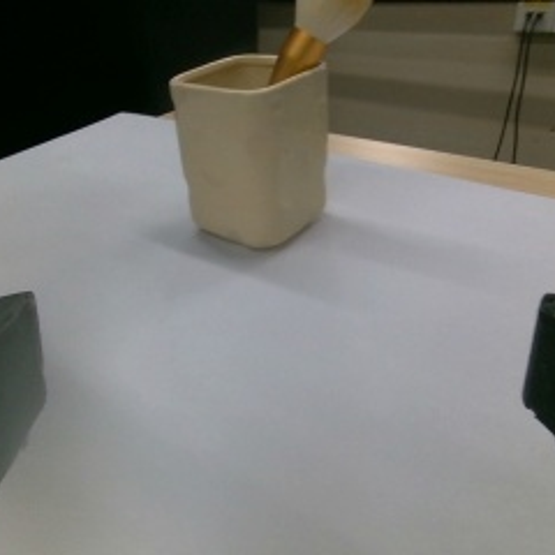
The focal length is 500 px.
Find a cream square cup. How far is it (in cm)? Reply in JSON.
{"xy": [253, 126], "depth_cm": 28.7}
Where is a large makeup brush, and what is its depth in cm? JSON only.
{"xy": [315, 33], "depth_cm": 29.6}
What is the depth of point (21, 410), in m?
0.08
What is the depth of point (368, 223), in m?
0.36
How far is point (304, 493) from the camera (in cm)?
19.6
